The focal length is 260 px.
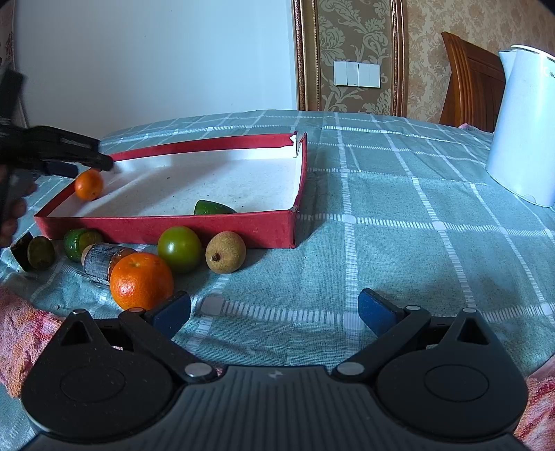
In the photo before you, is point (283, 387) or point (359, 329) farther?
point (359, 329)

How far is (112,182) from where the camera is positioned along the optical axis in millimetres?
338

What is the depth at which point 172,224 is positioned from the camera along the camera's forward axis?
18.9cm

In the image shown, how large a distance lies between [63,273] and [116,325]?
181mm

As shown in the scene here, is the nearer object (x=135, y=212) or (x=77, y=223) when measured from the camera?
(x=77, y=223)

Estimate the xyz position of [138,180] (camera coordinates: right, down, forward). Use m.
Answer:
(-0.192, -0.072, 0.326)

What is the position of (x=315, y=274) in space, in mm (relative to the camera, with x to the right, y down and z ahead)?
(28, 30, 177)

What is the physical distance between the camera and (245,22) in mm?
679

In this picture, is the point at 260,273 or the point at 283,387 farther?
the point at 260,273

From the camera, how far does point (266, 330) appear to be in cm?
14.3

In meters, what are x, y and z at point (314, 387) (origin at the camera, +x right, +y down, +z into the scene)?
(0.009, 0.035, 0.050)

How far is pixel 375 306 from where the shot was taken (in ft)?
0.36

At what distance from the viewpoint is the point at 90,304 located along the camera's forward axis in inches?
6.20

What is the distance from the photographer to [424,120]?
2.941ft

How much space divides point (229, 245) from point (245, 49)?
2.836 feet

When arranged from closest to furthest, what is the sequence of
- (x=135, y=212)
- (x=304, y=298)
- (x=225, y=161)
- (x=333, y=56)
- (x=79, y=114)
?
(x=304, y=298) → (x=135, y=212) → (x=225, y=161) → (x=333, y=56) → (x=79, y=114)

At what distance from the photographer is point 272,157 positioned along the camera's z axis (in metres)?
0.34

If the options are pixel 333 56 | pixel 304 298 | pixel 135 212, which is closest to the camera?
pixel 304 298

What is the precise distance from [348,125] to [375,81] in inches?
18.36

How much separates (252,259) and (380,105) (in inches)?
34.71

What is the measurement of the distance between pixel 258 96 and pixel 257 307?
2.886 feet

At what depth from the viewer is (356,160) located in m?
0.33

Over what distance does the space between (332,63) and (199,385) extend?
0.92 metres
